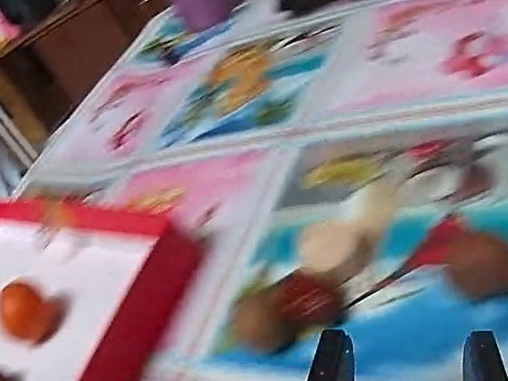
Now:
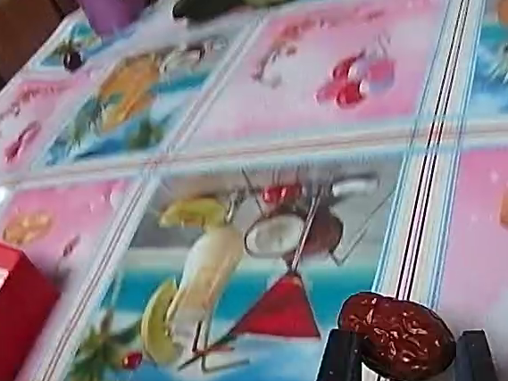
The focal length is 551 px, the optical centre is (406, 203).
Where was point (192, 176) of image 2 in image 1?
[332, 142]
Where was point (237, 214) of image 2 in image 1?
[388, 170]
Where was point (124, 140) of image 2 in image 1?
[249, 118]
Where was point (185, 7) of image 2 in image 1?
[289, 0]
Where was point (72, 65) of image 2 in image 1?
[169, 59]
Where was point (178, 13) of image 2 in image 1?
[281, 6]
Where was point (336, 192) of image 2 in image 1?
[480, 146]
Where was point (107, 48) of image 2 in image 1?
[204, 42]
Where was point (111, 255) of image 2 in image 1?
[257, 217]
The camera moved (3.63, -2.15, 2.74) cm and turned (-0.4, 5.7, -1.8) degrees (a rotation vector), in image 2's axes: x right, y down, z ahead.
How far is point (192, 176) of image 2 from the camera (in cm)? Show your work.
Same point in image 1: (332, 142)
Lens distortion: too large to triangulate
Depth ≈ 24.4 cm
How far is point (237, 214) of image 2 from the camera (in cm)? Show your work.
Same point in image 1: (388, 170)
Lens distortion: too large to triangulate
Depth ≈ 21.7 cm
